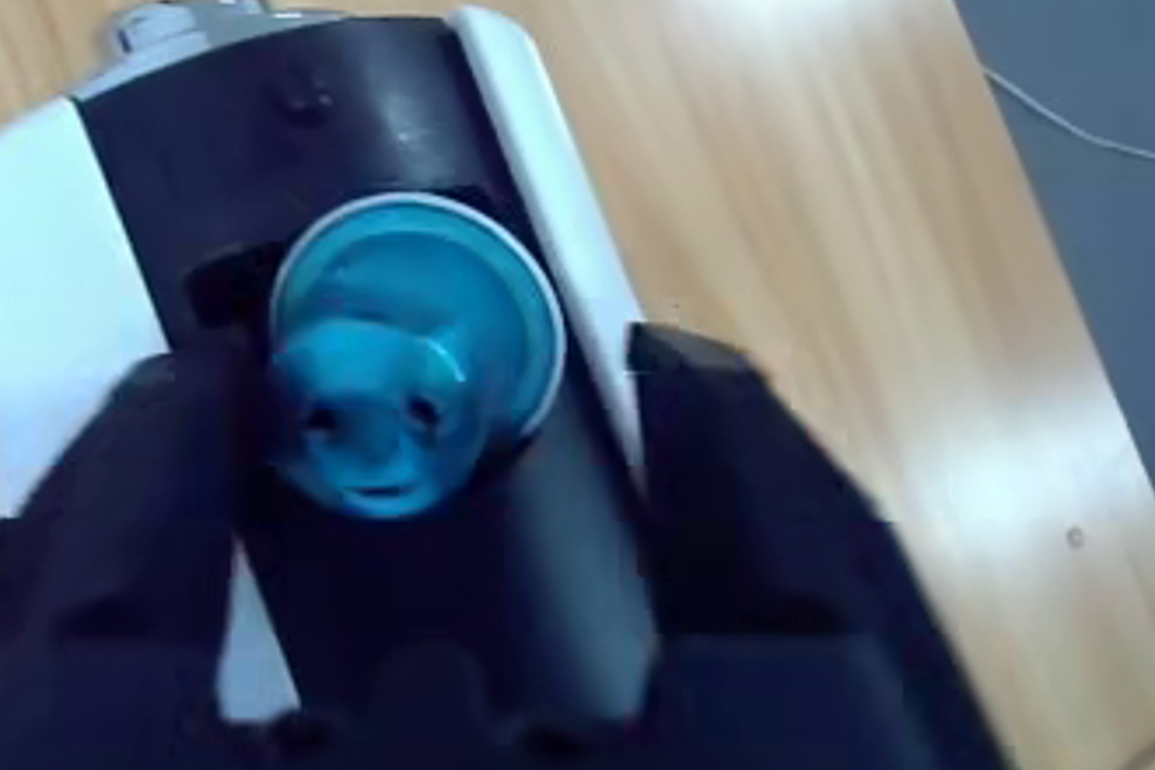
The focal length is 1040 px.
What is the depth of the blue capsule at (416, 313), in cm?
11.0
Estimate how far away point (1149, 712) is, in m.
0.423
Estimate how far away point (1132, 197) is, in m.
1.525
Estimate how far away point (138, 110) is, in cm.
12.1
